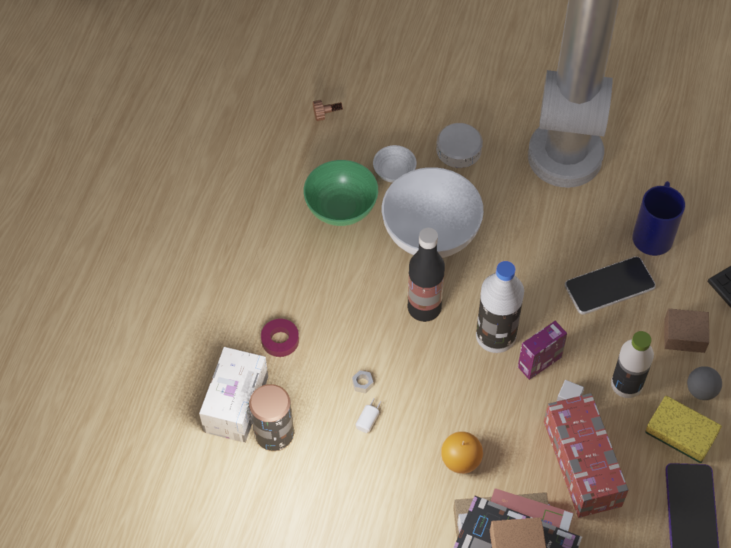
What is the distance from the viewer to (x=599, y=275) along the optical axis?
2.459 meters

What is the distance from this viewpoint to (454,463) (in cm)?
223.1

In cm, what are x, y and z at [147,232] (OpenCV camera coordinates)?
(-39.6, -7.5, 252.3)

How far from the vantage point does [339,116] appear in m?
2.657

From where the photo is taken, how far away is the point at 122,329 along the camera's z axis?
95.24 inches

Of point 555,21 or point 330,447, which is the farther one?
point 555,21

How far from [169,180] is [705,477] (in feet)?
3.597

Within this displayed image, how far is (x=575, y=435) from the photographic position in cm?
223.0

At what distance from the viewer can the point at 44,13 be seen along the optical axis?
9.181 ft

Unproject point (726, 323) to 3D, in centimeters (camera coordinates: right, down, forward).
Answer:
(62.7, 8.5, 241.6)

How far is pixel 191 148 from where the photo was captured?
8.599 feet

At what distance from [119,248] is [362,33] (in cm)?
66.9

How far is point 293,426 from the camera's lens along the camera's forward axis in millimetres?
2291

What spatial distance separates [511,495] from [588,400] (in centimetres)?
22.3

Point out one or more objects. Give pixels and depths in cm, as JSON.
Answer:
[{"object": "bottle", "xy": [426, 278], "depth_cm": 230.1}, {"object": "bowl", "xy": [394, 162], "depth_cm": 259.5}]

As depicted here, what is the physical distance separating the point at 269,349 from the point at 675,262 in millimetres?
739

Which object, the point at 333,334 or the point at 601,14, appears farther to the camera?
the point at 333,334
